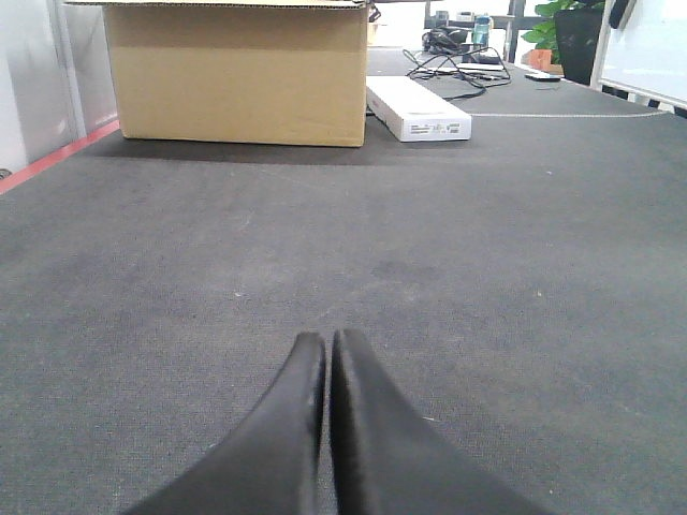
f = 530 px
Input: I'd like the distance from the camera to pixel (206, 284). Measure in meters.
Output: 0.507 m
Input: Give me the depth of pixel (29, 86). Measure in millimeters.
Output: 892 mm
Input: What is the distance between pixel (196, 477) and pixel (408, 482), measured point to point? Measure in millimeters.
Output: 26 mm
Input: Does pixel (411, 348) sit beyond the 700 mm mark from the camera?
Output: no
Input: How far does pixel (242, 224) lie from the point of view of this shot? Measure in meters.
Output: 0.644 m
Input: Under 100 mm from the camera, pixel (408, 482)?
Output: yes
